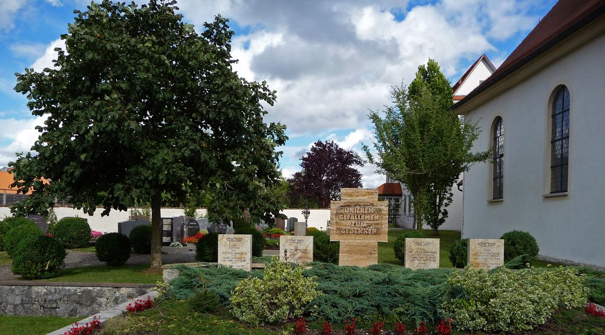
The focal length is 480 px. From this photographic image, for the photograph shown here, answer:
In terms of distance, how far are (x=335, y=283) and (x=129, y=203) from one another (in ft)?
17.0

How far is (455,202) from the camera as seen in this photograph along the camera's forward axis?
38281 millimetres

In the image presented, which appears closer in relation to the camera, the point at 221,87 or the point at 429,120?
the point at 221,87

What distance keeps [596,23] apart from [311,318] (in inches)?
479

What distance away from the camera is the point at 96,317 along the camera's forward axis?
669 cm

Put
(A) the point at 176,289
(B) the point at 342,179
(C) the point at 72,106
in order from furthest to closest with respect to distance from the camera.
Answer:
(B) the point at 342,179 → (C) the point at 72,106 → (A) the point at 176,289

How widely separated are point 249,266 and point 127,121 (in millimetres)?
4154

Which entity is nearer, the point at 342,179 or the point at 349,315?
the point at 349,315

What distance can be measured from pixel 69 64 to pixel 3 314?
5536 mm

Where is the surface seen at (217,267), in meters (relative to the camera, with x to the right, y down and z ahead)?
(-1.70, 2.01, 9.54)

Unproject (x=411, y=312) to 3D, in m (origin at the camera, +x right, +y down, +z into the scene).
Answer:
(1.55, 2.05, 6.73)

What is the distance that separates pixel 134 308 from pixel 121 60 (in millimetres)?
5795

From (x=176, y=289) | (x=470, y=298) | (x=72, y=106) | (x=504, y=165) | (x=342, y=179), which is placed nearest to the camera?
(x=470, y=298)

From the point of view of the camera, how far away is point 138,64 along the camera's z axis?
35.5 ft

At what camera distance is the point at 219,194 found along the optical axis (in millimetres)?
11828

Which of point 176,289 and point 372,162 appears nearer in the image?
point 176,289

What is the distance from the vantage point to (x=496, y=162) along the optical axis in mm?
21547

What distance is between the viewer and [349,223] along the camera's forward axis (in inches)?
480

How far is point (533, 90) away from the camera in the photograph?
58.2 feet

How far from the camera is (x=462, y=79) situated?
39.6 metres

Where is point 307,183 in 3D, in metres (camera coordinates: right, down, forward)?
(0.46, 1.43, 42.31)

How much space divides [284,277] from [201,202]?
28.6 meters

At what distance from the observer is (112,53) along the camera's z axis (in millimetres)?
10570
